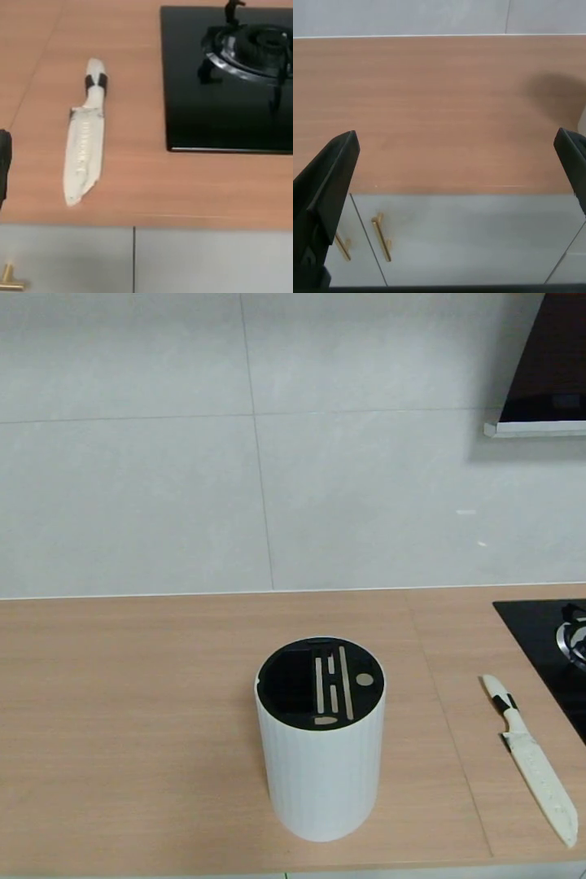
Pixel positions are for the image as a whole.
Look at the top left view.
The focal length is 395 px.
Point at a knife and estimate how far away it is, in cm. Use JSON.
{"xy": [84, 136], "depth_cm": 44.2}
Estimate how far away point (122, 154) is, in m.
0.429
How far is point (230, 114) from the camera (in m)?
0.483
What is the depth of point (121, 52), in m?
0.587
